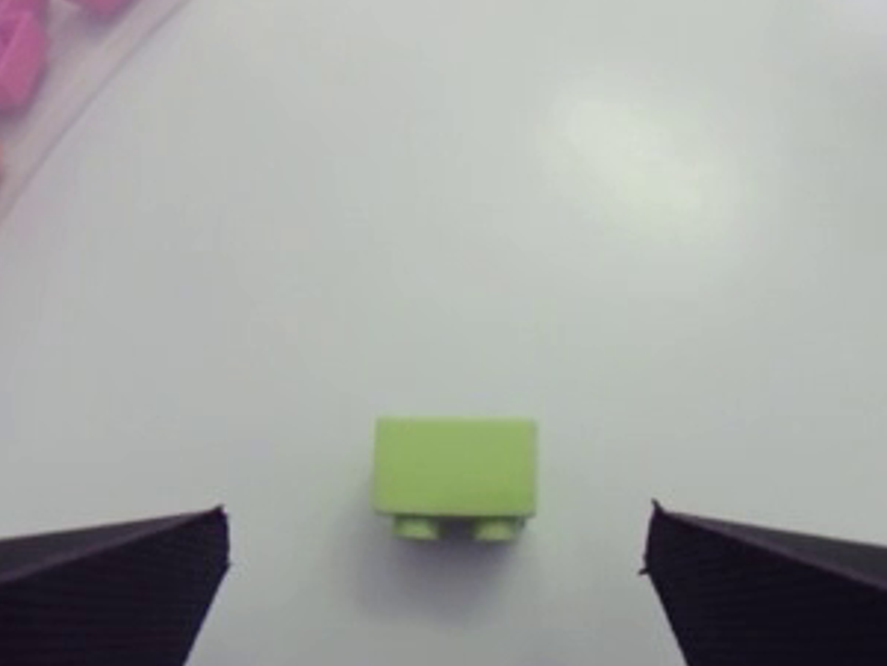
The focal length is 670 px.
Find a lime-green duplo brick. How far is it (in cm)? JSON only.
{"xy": [452, 464], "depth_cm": 12.7}
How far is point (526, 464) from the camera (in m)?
0.127
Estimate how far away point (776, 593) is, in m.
0.068
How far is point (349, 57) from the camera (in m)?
0.195
